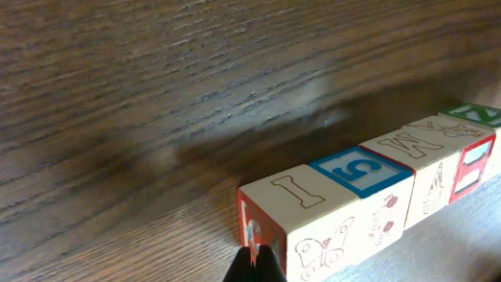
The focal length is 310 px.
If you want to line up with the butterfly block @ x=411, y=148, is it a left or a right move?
right
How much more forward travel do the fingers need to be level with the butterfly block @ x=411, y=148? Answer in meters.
0.049
